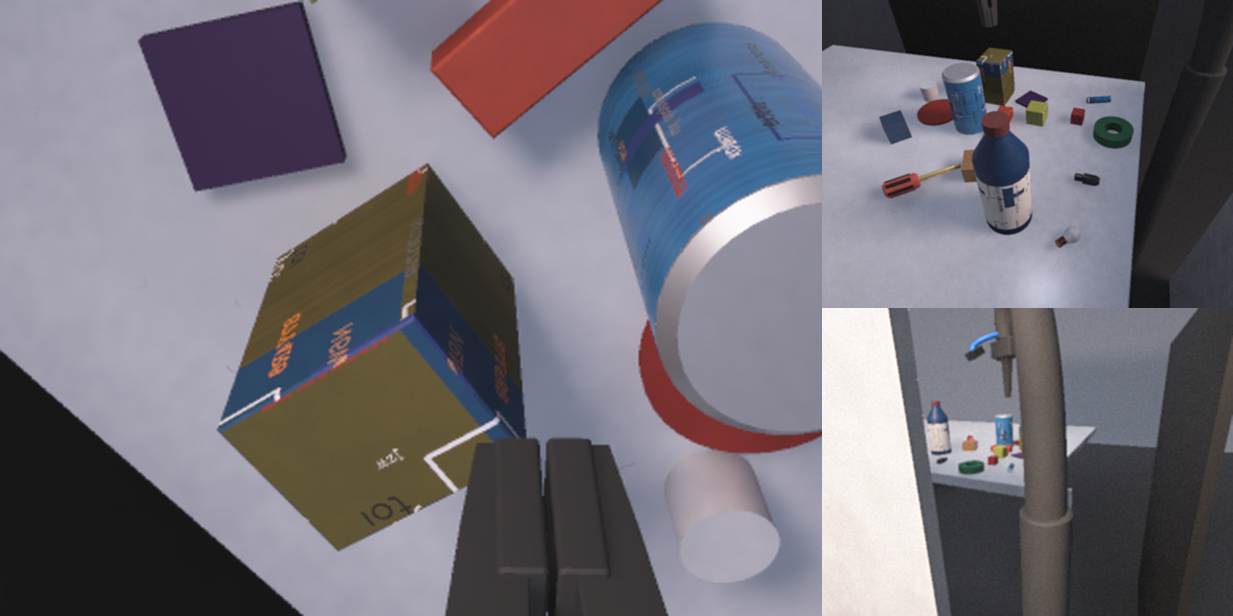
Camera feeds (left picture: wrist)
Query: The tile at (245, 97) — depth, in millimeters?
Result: The camera is 310 millimeters from the tile at (245, 97).
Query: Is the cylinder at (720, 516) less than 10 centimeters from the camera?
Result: No.
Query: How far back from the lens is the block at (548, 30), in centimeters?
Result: It's about 28.0 centimeters away.
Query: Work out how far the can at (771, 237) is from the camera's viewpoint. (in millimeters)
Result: The depth is 199 millimeters.
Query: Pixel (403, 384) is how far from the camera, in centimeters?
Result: I'd estimate 25.2 centimeters.
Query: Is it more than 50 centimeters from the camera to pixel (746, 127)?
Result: No.
